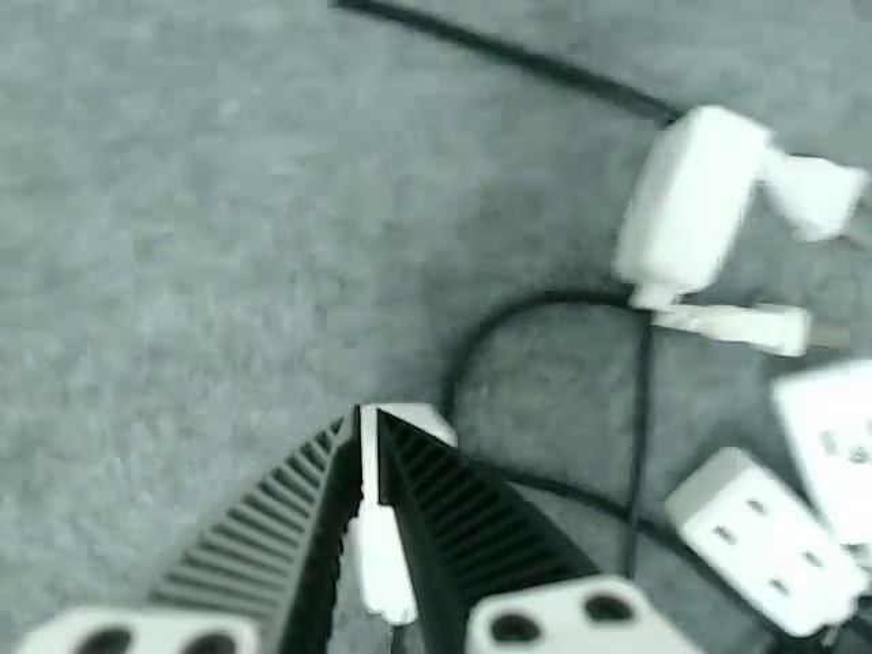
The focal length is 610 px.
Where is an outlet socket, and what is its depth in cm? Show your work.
Location: (760, 540)
Opposite edges: (731, 586), (805, 507)
Size in pixels = sqrt((805 - 731)^2 + (586 - 507)^2) = 108 px
True size: about 3.1 cm
Distance from the camera = focal length * true size / size in pixels = 610 * 3.1 / 108 = 17.5 cm
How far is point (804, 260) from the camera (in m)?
0.203
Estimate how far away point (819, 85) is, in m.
0.206
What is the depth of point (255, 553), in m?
0.086
